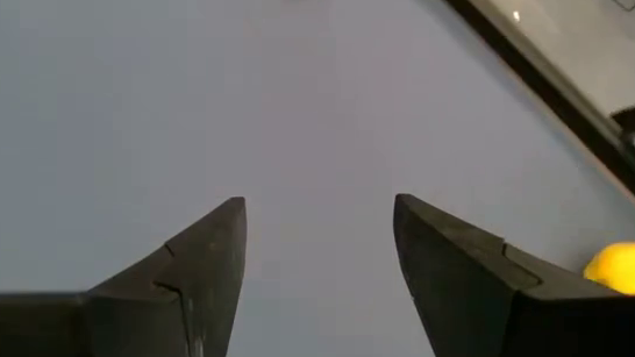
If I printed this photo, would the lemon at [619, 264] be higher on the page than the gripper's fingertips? No
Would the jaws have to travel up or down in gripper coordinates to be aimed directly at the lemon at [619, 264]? Down
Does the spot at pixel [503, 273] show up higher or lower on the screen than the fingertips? Lower
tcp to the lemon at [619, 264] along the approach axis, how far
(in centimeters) About 10.5 cm
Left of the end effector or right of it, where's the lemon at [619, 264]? Right
